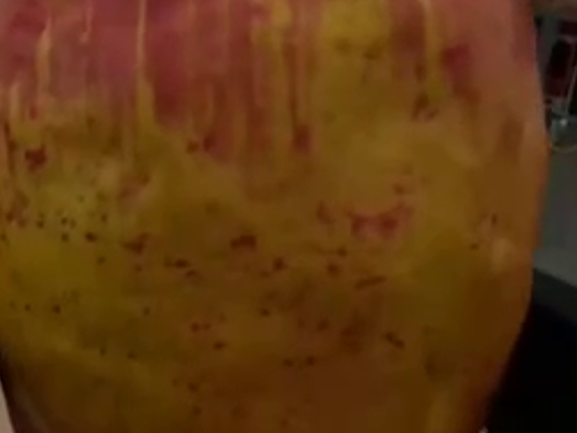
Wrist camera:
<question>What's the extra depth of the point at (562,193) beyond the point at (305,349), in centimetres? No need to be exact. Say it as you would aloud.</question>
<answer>three hundred seventy-eight centimetres</answer>
